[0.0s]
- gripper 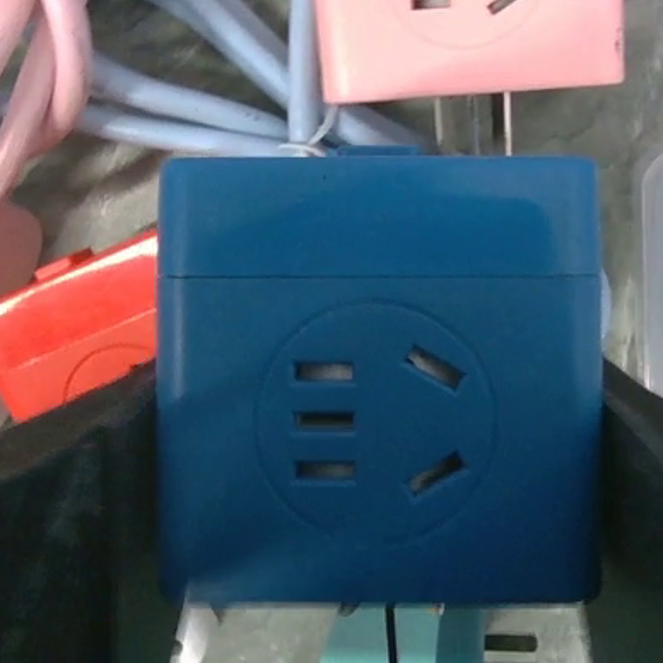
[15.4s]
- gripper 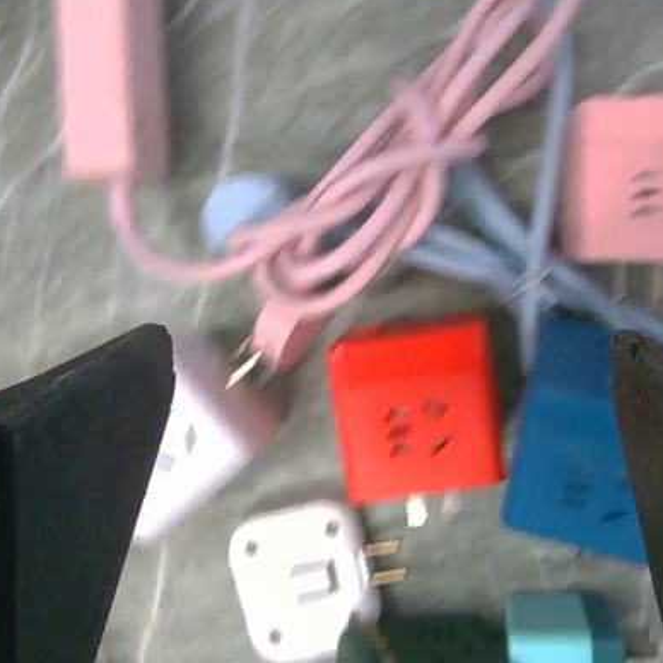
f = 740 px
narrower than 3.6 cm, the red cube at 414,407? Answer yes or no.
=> No
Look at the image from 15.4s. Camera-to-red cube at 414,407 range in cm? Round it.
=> The camera is separated from the red cube at 414,407 by 27 cm.
